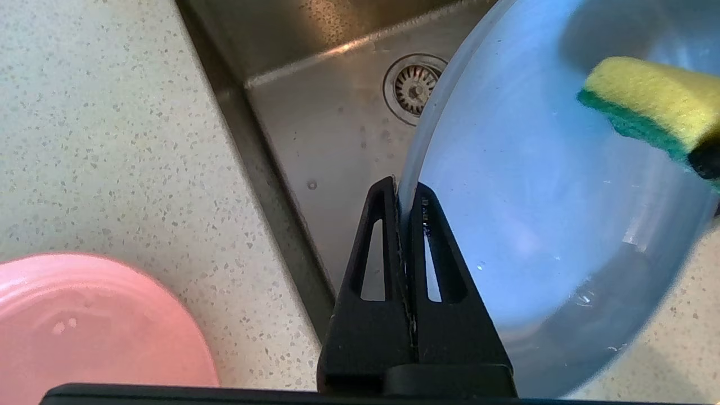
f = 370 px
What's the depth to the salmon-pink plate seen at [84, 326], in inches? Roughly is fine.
9

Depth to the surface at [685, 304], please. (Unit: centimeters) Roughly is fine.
28

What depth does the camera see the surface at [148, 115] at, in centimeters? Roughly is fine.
27

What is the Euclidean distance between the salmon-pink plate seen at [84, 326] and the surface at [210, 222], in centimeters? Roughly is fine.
10

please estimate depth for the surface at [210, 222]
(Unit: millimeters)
254

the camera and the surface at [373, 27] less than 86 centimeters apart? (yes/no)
yes

